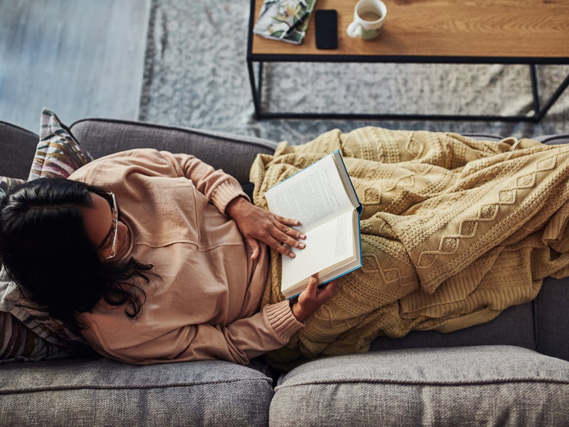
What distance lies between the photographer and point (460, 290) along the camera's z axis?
47.9 inches

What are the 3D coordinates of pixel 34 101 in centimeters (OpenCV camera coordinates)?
(-118, -53, 214)

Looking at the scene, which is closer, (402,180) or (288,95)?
(402,180)

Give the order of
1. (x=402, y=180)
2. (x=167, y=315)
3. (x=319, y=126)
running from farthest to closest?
(x=319, y=126), (x=402, y=180), (x=167, y=315)

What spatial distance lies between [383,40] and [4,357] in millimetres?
1498

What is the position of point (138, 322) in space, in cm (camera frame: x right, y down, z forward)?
(-34, 25, 106)

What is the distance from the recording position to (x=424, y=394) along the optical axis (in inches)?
36.7

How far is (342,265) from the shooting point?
3.47 feet

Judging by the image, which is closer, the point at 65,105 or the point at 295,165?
the point at 295,165

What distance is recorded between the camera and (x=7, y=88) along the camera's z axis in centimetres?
216

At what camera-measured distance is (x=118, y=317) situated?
1046 millimetres

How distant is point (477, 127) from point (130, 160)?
151 centimetres

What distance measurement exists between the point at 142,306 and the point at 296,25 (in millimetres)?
1133

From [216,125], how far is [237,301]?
3.39ft

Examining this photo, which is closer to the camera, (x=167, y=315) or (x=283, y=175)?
(x=167, y=315)

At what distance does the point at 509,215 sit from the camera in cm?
114

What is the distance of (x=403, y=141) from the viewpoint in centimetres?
140

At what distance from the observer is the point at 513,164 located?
48.7 inches

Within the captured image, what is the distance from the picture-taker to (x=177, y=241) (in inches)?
46.1

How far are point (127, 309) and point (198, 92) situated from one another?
4.27 ft

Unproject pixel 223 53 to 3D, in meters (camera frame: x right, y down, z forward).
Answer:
(-0.29, -0.77, 2.17)

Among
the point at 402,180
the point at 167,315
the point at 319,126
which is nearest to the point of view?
the point at 167,315

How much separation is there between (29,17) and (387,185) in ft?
6.90
